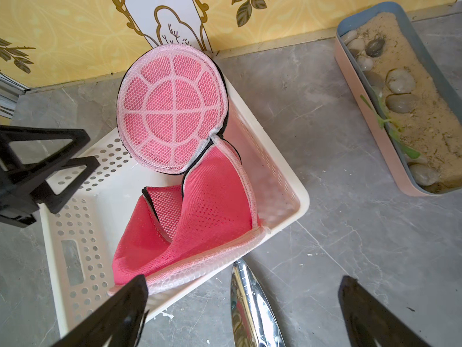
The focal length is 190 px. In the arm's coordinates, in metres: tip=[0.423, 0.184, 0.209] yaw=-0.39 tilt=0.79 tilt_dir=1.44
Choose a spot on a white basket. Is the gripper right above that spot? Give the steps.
White basket: pixel (76, 240)
Where the gripper would land: (274, 254)
Error right in the picture ≈ -0.316 m
Error up in the picture ≈ 0.014 m
Picture right, in the arm's axes = (cos(yaw), sin(yaw)) = (cos(-0.39), sin(-0.39)) = (0.925, -0.380)
Picture up, in the arm's axes = (-sin(yaw), cos(yaw)) = (0.380, 0.925)
Move = error right × picture right + error up × picture up = -0.316 × (0.925, -0.380) + 0.014 × (0.380, 0.925) = (-0.287, 0.133) m
Target = tip + move = (0.423, 0.184) + (-0.287, 0.133) = (0.136, 0.317) m
Distance to move = √((-0.287)² + 0.133²) = 0.316 m
Lined up (within 0.02 m)? 0.316 ≥ 0.02, so no
